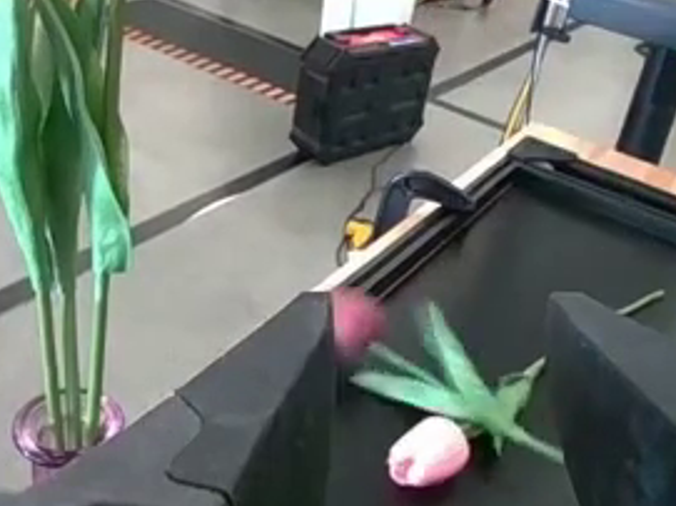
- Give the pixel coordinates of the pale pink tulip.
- (427, 452)
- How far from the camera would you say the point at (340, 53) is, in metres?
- 2.4 meters
